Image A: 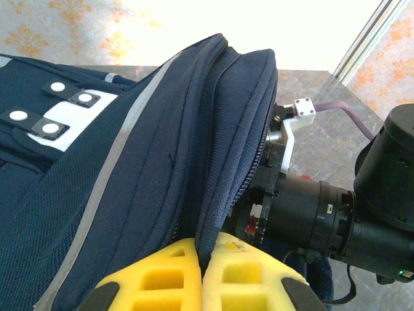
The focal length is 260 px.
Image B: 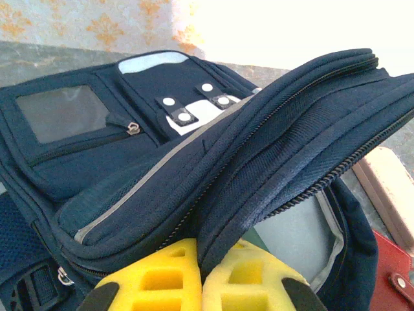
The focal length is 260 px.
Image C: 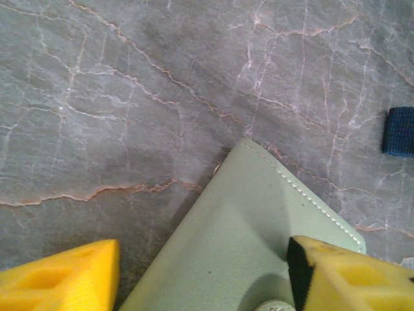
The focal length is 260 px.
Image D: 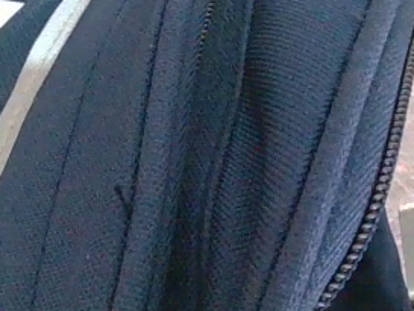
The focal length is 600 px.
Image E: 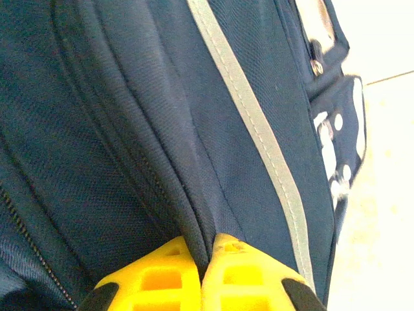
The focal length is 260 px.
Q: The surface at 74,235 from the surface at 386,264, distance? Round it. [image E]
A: 74 centimeters
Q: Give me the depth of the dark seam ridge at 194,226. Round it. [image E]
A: 8 centimeters
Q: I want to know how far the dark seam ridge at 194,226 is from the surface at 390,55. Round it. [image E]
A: 76 centimeters
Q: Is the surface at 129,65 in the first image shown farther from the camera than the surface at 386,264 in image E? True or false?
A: False
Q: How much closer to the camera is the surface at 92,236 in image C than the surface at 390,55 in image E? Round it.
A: 52 centimeters
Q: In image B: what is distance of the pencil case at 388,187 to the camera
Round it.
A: 37 centimeters
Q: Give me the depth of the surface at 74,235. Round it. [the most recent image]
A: 9 centimeters
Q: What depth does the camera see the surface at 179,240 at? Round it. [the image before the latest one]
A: 9 centimeters
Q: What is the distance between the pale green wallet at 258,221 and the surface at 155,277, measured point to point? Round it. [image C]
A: 4 centimeters
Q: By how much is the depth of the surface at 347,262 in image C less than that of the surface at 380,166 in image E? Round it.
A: 59 centimeters
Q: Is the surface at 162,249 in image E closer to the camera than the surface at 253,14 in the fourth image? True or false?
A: True
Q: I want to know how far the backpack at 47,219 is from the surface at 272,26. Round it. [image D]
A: 5 centimeters
